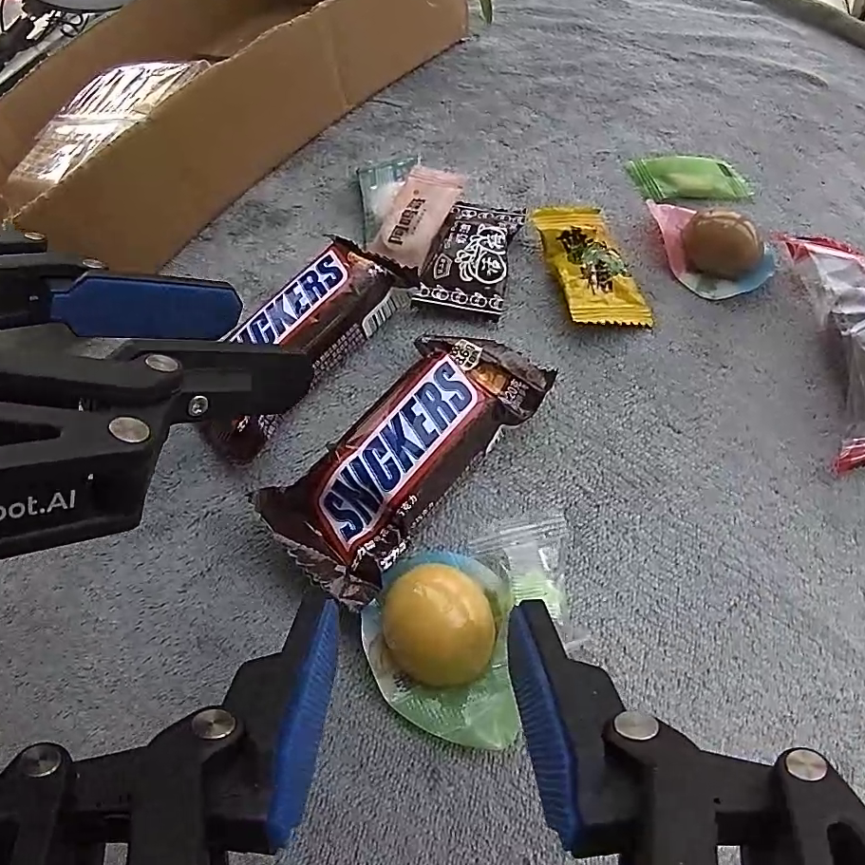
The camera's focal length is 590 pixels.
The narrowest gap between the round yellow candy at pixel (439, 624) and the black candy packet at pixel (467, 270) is 8.1 centimeters.
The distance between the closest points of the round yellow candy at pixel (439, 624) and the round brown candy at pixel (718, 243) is 12.6 centimeters.
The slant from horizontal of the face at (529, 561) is 5 deg.
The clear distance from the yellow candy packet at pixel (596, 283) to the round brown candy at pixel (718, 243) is 2.3 centimeters.
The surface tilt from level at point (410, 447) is 6 deg.
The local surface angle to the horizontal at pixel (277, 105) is 83 deg.
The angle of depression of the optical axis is 63 deg.
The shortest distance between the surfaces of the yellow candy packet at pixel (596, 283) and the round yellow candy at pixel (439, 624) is 8.4 centimeters.
